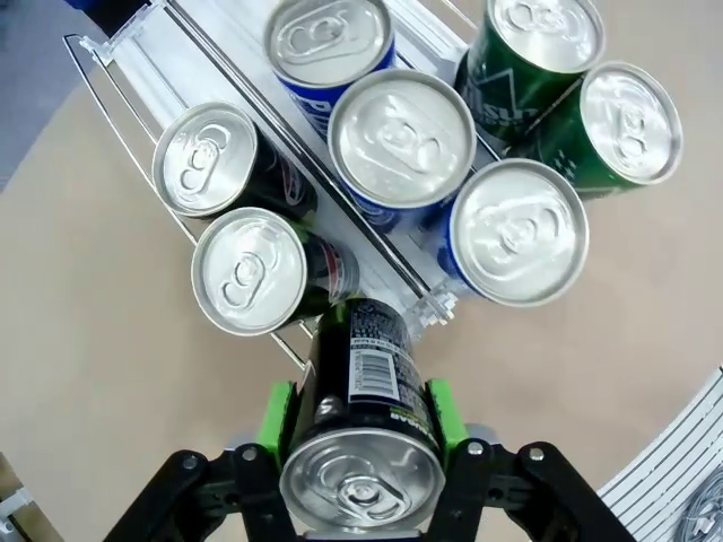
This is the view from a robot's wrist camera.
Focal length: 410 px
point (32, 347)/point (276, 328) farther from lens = Point (32, 347)
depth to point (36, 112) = 30.4cm
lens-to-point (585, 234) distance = 13.3cm
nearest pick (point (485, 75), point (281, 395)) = Point (281, 395)
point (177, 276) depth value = 29.6cm
